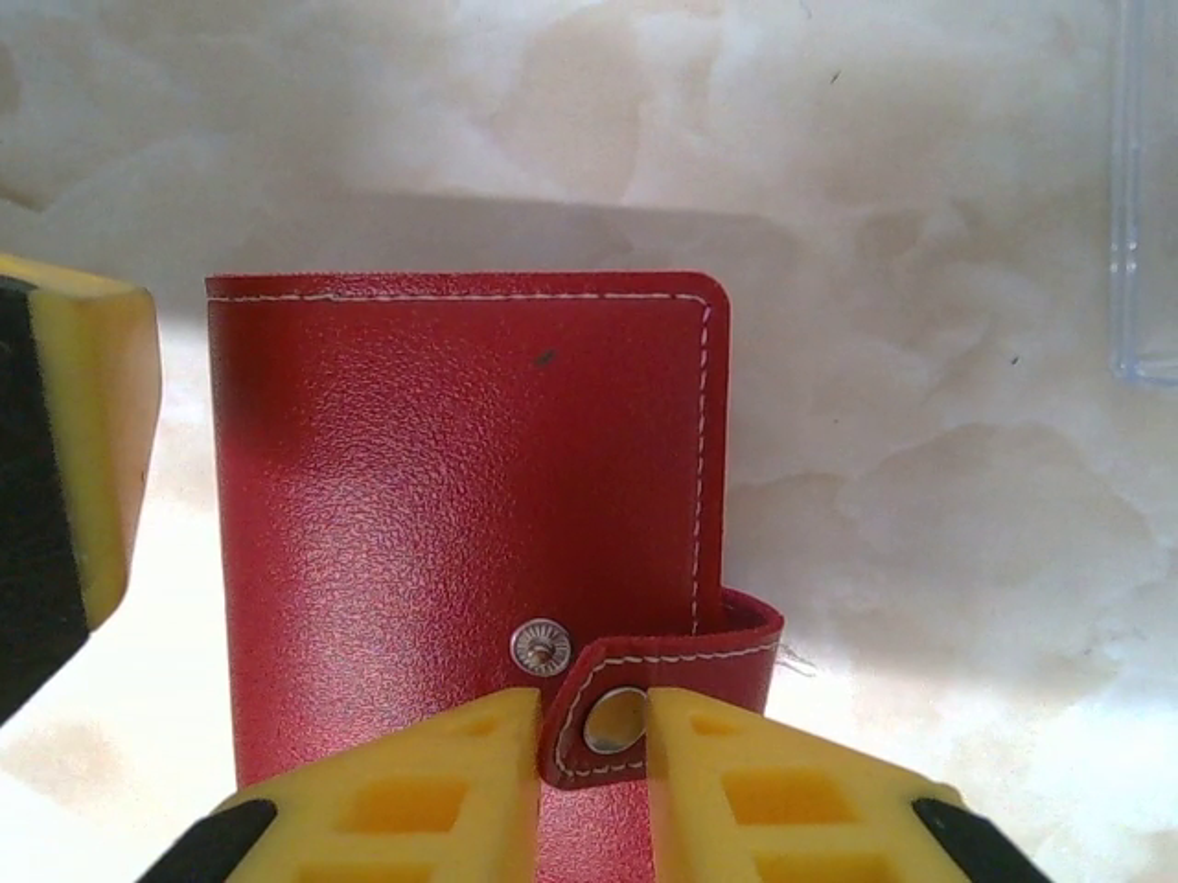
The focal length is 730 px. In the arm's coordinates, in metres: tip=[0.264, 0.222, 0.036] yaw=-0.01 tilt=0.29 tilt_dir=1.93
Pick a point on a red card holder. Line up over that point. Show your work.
Red card holder: pixel (472, 460)
Spot straight below the gripper: (594, 722)
Offset right in the picture ≈ -0.016 m
Offset up in the picture ≈ 0.034 m
Picture right, in the arm's axes = (cos(yaw), sin(yaw)) = (cos(-0.01), sin(-0.01)) = (1.000, -0.010)
Picture up, in the arm's axes = (-sin(yaw), cos(yaw)) = (0.010, 1.000)
Move = offset right × picture right + offset up × picture up = -0.016 × (1.000, -0.010) + 0.034 × (0.010, 1.000) = (-0.016, 0.034) m
Goal = tip + move = (0.264, 0.222) + (-0.016, 0.034) = (0.248, 0.256) m
Distance to move = √((-0.016)² + 0.034²) = 0.038 m
Already lined up (within 0.02 m)? 0.038 ≥ 0.02, so no
